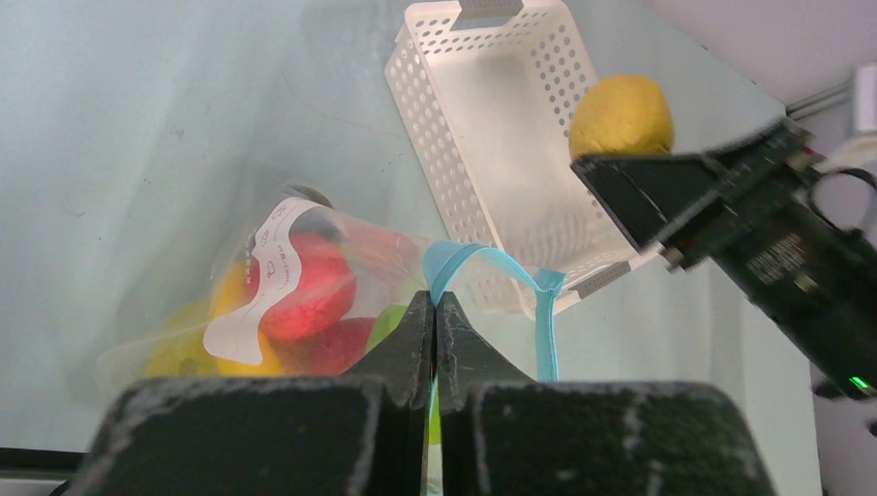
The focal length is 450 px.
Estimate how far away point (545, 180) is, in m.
0.524
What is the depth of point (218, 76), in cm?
37.4
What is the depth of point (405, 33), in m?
0.387
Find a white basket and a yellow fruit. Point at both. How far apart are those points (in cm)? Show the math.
White basket: pixel (488, 83), depth: about 51.2 cm
Yellow fruit: pixel (623, 119), depth: about 28.7 cm
Offset in the image plane: about 12.4 cm
Depth offset = 51.2 - 28.7 = 22.5 cm
Distance = sqrt(offset in the image plane^2 + depth offset^2) = sqrt(12.4^2 + 22.5^2) = 25.7 cm
